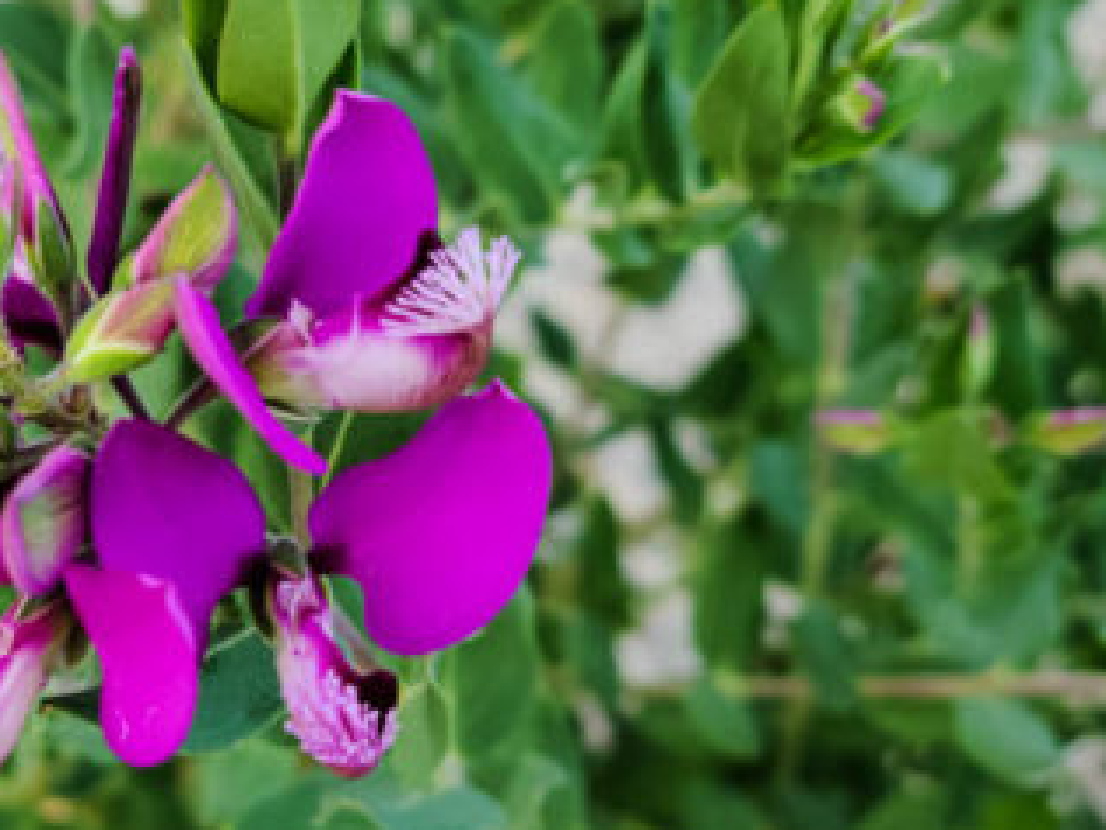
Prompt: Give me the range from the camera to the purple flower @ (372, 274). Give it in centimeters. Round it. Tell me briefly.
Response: Close to 29 cm.

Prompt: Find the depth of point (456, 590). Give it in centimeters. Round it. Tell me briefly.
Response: Approximately 30 cm.

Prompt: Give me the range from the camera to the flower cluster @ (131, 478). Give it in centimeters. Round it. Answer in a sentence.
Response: I'd say 29 cm.

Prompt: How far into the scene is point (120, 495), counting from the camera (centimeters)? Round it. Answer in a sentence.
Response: The depth is 29 cm.

